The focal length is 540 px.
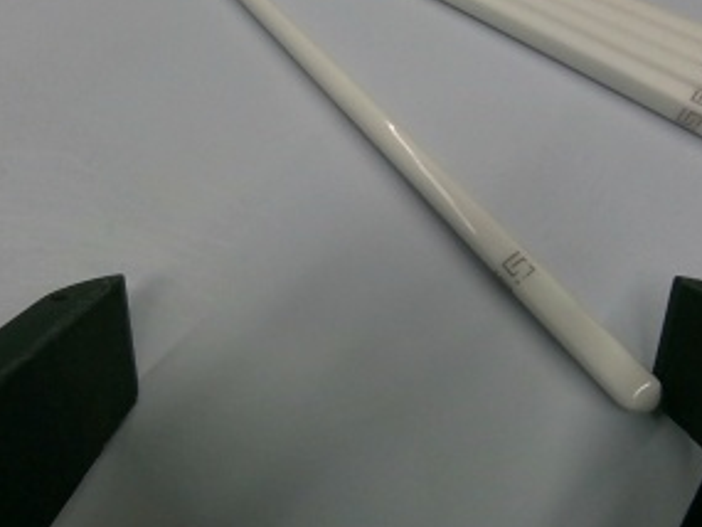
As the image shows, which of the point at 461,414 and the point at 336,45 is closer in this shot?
the point at 461,414

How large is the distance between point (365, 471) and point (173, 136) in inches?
3.37

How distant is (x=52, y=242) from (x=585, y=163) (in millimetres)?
118

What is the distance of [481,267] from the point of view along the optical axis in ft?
0.358

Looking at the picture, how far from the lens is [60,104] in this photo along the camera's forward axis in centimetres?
12.9

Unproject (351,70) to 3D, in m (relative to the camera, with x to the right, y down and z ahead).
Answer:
(0.000, -0.049, 0.135)

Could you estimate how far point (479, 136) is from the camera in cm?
12.5

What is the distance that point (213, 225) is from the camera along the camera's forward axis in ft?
0.372

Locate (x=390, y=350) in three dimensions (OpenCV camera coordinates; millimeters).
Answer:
(7, 16, 101)

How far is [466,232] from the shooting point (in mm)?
112

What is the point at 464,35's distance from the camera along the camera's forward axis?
0.141m

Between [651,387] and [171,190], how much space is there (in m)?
0.101

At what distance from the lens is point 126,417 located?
3.73 inches

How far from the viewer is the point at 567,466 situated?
0.092 metres

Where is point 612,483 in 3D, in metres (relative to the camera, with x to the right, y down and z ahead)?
(0.044, 0.037, 0.090)

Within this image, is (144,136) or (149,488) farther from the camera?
(144,136)

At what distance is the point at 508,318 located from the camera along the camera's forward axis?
0.342 feet

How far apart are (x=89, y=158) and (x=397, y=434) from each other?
9.1 centimetres

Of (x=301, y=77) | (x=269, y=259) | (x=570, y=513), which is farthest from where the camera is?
(x=301, y=77)

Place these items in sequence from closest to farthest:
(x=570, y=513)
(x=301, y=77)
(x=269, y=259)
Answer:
(x=570, y=513), (x=269, y=259), (x=301, y=77)

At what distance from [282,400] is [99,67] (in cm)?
9.9

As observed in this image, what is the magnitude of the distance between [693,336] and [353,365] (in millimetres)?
55

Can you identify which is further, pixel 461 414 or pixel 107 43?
pixel 107 43
